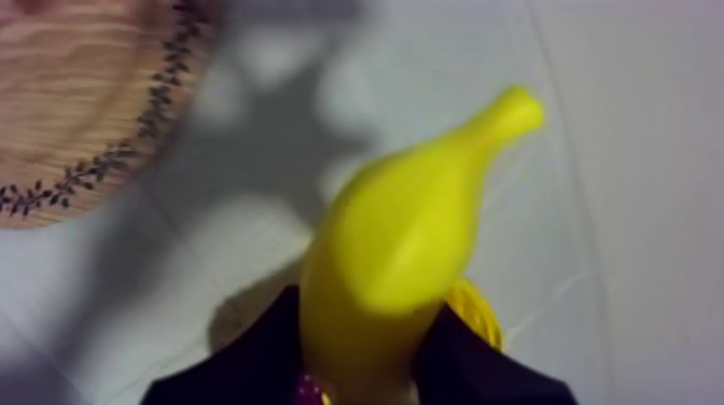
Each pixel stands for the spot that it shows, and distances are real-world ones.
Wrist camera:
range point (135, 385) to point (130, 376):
0.4 inches.
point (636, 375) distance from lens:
21.0 inches.
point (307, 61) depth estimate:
11.4 inches.
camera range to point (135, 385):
11.3 inches.
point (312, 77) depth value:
11.6 inches.
